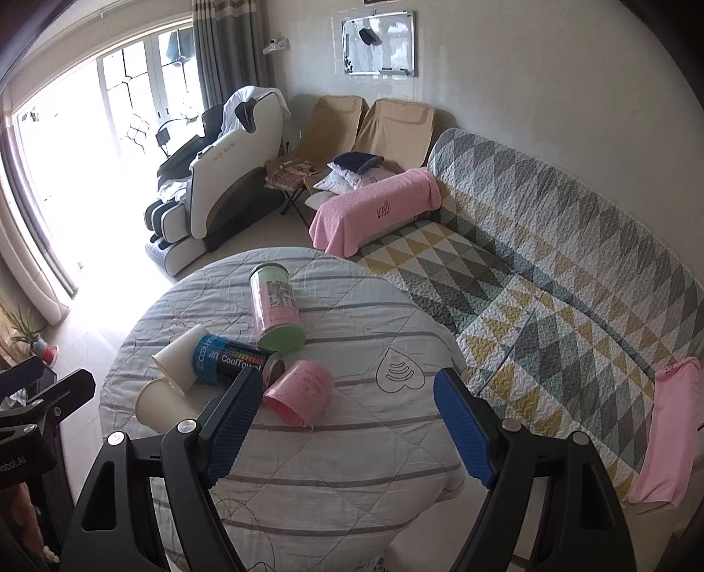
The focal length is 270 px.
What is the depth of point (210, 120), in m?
1.642
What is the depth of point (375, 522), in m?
0.217
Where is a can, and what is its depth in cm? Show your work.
Location: (275, 308)
Edges: (252, 311), (297, 305)
Apparent size = √((297 − 252)² + (311 − 305)²) = 45 px
Physical size ≈ 6.3 cm
Distance = focal length × physical size ÷ apparent size = 270 × 6.3 ÷ 45 = 37.8 cm
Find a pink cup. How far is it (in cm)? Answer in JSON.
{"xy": [299, 394], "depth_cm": 26.9}
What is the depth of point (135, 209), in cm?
196.5
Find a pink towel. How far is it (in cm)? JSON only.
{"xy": [357, 215], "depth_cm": 93.9}
